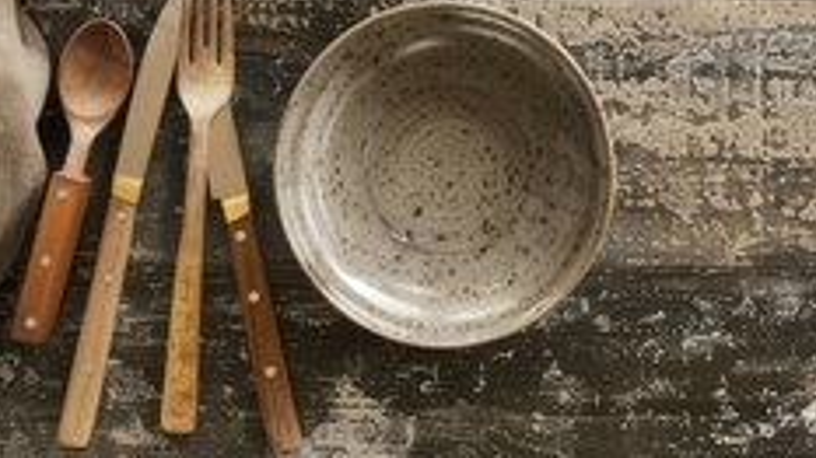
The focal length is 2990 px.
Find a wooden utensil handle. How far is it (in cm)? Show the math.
Location: (187, 295)
Edge pixels: (176, 431), (201, 120)
Span in pixels = √((201 - 176)² + (431 - 120)²) = 312 px
Physical span ≈ 13.7 cm
Depth = focal length · physical span / span in pixels = 2990 · 13.7 / 312 = 131.3 cm
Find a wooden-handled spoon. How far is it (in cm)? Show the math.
Location: (71, 187)
Edge pixels: (29, 340), (110, 22)
Span in pixels = √((110 - 29)² + (340 - 22)²) = 328 px
Physical span ≈ 14.4 cm
Depth = focal length · physical span / span in pixels = 2990 · 14.4 / 328 = 131.3 cm
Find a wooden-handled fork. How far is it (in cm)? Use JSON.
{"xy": [190, 263], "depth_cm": 130.5}
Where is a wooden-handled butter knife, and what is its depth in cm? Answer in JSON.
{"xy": [120, 218], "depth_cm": 130.4}
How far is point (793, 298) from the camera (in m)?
1.325
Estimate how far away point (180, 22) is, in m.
1.309
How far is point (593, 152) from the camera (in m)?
1.308
